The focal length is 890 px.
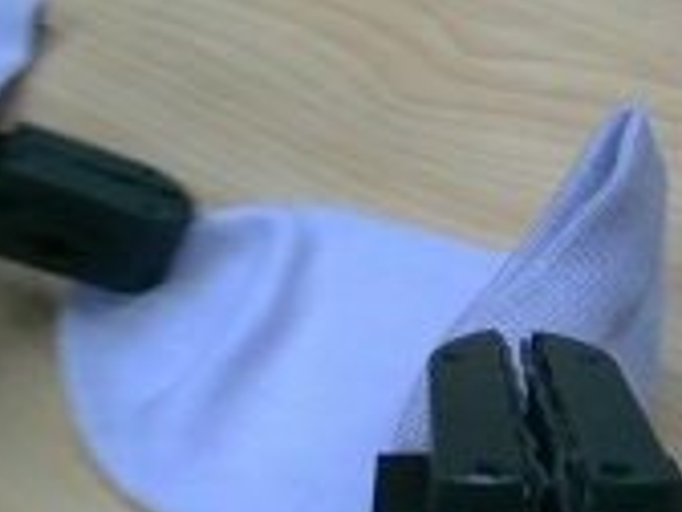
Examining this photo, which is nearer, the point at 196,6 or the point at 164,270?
the point at 164,270

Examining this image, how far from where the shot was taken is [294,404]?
0.575 feet

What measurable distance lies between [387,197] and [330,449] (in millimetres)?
70

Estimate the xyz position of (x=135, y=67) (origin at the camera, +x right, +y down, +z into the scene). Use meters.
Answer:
(-0.059, -0.054, 0.272)

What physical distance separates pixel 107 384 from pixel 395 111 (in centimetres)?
10.1

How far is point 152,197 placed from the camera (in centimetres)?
20.1

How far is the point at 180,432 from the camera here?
0.18 meters

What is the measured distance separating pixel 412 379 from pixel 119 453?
0.06 m

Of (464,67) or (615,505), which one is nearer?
(615,505)

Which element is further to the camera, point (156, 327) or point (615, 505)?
point (156, 327)

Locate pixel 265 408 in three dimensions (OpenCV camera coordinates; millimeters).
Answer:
(-15, 30, 176)

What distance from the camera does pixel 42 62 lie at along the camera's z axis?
28.2cm

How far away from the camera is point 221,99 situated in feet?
0.83

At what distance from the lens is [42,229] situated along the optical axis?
192 mm

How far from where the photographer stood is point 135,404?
0.18 meters

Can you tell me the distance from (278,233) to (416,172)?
3.8 cm

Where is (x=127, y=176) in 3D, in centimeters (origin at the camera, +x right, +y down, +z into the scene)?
(-4.6, -1.7, 20.2)

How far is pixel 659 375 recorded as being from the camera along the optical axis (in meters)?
0.17

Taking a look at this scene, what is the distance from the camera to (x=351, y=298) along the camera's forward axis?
0.628 feet

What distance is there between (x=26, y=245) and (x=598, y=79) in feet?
0.47

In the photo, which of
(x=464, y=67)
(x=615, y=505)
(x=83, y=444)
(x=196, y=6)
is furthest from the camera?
(x=196, y=6)

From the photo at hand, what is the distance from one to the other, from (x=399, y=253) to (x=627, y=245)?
0.08 meters

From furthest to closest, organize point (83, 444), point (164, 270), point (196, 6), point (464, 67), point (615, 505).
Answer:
1. point (196, 6)
2. point (464, 67)
3. point (164, 270)
4. point (83, 444)
5. point (615, 505)
